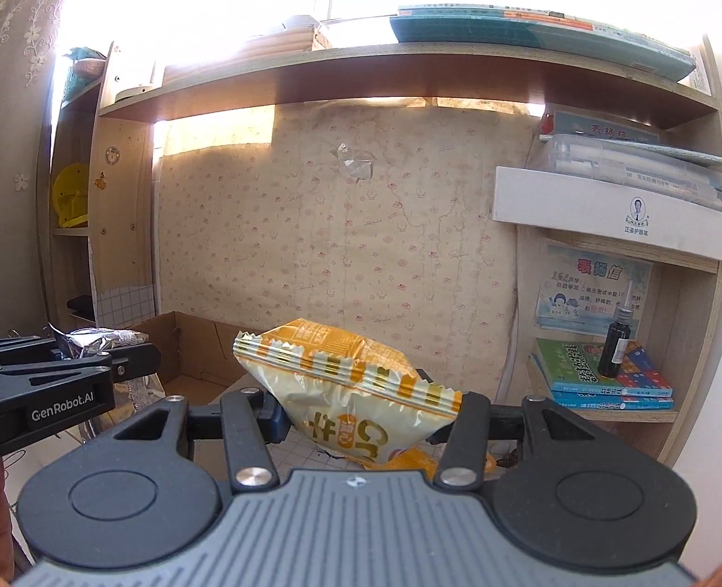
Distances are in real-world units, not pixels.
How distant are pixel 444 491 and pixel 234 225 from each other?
490mm

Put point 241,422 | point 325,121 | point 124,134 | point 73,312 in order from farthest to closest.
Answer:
1. point 73,312
2. point 124,134
3. point 325,121
4. point 241,422

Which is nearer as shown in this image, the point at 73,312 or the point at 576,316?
the point at 576,316

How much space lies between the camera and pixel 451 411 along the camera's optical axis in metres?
0.092

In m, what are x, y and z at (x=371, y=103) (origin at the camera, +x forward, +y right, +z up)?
(0.371, 0.012, 0.227)

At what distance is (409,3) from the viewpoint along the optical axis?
33.5 cm

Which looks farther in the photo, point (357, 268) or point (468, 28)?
point (357, 268)

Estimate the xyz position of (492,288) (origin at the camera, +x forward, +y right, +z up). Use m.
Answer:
(0.378, 0.151, 0.006)

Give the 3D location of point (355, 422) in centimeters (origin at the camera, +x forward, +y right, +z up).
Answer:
(9.7, -0.2, -3.8)

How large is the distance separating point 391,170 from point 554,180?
0.220 metres

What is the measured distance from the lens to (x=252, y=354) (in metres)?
0.102

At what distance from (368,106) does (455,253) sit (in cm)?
20.3

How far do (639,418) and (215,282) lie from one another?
0.572 meters

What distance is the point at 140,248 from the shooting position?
518 mm

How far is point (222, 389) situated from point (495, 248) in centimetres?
44.7

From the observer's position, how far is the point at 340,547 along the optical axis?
4.0 centimetres

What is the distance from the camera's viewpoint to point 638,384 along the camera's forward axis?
24.1cm

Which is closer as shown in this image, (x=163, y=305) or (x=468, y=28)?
(x=468, y=28)

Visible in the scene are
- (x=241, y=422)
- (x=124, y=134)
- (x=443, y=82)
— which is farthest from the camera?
(x=124, y=134)

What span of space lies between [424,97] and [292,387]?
37.1cm

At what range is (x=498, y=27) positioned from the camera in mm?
185

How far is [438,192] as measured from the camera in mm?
376

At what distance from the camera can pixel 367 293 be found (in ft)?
1.417
